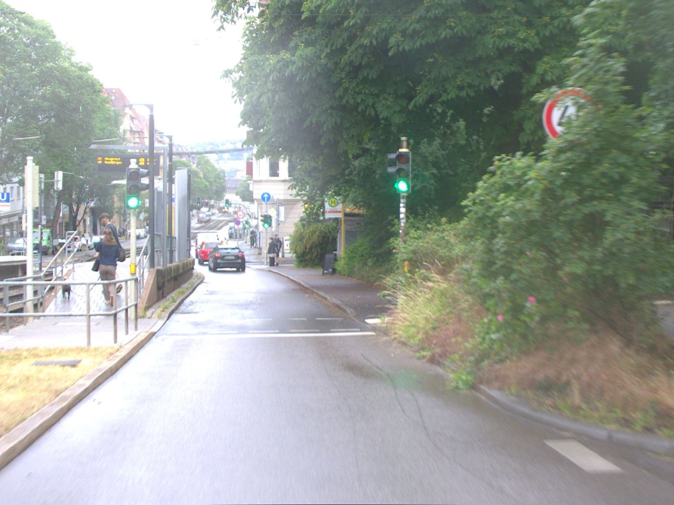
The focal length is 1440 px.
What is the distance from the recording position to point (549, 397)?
42.2ft

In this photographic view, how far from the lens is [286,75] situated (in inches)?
1234

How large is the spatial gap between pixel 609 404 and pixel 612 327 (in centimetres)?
78

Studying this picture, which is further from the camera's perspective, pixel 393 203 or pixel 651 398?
pixel 393 203

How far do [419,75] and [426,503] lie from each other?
2586 cm

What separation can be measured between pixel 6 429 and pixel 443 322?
9.14 meters

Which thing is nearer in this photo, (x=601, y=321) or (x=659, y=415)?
(x=659, y=415)

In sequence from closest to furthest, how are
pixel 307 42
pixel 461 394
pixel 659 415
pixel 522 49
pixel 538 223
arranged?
pixel 659 415
pixel 538 223
pixel 461 394
pixel 522 49
pixel 307 42

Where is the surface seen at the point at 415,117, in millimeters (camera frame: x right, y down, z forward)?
(1675, -2839, 30586)

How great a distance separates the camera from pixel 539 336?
12710 millimetres

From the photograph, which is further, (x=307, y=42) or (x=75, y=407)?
(x=307, y=42)

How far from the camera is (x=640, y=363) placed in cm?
1152

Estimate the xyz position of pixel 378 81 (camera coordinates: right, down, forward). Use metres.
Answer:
(0.90, -3.70, 31.26)

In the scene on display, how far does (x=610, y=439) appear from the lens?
10.7 m

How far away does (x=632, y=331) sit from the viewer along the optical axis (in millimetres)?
12357

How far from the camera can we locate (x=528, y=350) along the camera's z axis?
41.2ft

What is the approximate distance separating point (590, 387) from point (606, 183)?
5.98 ft

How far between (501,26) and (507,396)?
53.3ft

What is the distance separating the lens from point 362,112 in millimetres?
32226

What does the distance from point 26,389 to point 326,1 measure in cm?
1971

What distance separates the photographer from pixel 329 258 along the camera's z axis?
3074 inches

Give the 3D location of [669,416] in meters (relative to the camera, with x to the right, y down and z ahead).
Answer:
(2.43, 1.19, 10.56)

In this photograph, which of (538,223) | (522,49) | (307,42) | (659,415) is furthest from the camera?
(307,42)
